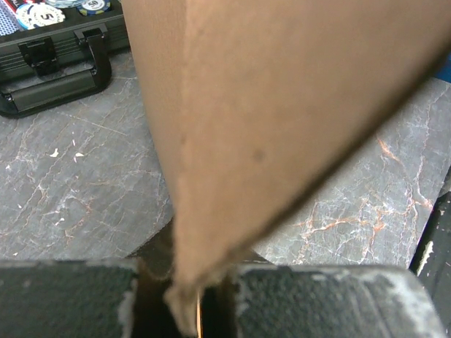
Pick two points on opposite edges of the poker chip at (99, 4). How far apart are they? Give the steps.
True span ≈ 3.4 cm
Endpoints: (81, 4), (110, 4)
Span in the image = 110 - 81 = 29 px
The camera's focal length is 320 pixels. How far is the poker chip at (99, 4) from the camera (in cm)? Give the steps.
Distance from the camera = focal length * true span / span in the image = 320 * 3.4 / 29 = 37.5 cm
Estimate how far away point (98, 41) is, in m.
0.36
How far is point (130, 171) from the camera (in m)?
0.33
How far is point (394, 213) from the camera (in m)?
0.34
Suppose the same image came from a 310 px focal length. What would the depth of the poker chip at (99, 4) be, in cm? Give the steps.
Distance from the camera = focal length * true span / span in the image = 310 * 3.4 / 29 = 36.3 cm
